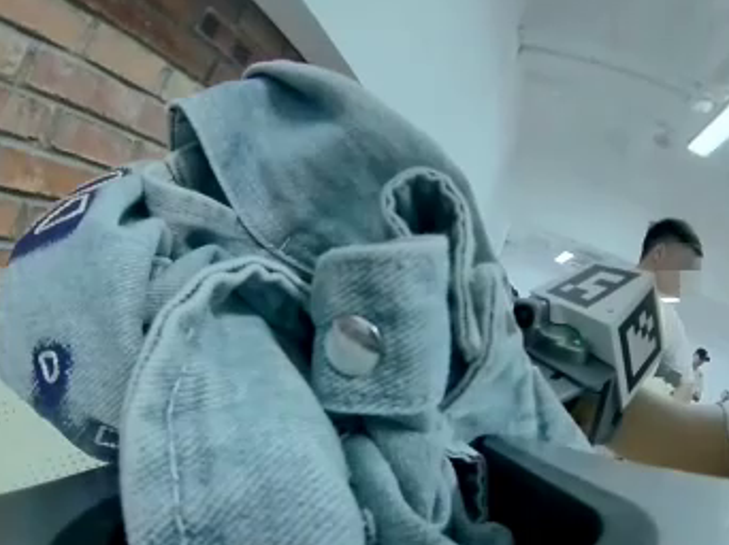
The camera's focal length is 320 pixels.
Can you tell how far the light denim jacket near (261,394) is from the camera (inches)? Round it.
3 in
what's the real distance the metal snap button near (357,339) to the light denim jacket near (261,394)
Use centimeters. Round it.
3 cm
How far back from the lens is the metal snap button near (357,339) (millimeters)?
80 mm
